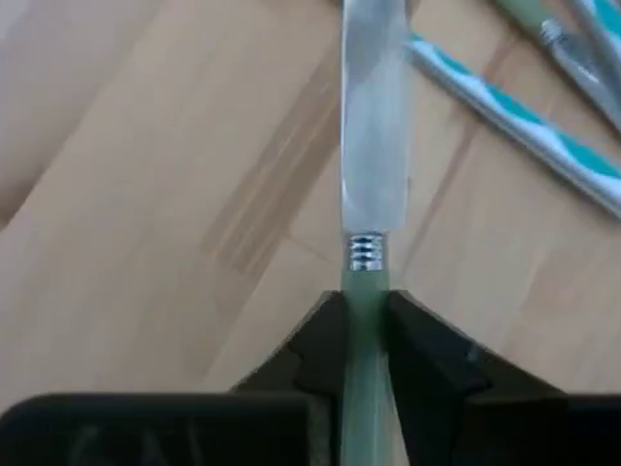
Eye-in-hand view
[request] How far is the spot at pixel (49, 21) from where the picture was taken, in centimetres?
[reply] I'd say 17.3 cm.
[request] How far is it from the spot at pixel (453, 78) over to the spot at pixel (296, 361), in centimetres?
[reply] It's about 13.7 cm.
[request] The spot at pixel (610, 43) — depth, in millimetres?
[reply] 165 mm from the camera.
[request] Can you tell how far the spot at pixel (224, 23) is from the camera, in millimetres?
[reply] I'd estimate 173 mm.
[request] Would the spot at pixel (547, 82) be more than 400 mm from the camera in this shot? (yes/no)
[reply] no
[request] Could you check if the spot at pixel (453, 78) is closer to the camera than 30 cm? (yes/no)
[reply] yes
